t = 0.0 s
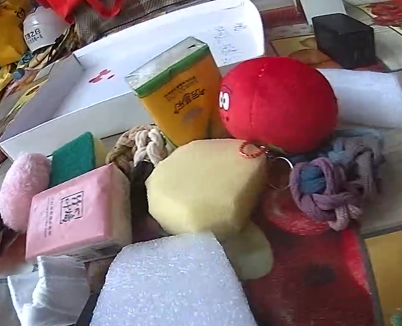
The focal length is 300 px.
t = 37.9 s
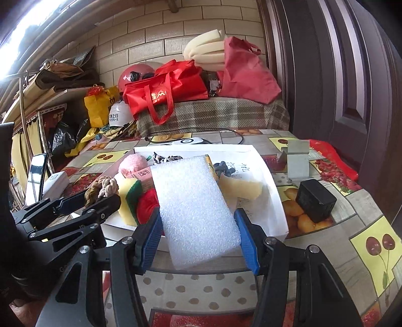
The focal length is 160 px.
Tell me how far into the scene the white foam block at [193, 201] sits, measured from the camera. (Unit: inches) 4.5 inches.
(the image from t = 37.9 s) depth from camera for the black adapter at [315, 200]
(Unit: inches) 6.8 inches.
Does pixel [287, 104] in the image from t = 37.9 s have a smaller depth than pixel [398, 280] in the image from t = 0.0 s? No.
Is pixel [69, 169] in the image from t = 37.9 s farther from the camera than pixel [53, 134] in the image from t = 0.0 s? Yes.
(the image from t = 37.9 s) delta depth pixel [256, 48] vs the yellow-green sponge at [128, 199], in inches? 19.4 inches.
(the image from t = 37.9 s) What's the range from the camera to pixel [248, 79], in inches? 21.7 inches.
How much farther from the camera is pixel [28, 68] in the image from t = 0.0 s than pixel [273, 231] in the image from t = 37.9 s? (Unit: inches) 28.6 inches.
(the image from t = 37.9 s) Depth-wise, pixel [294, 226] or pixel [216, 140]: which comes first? Pixel [294, 226].
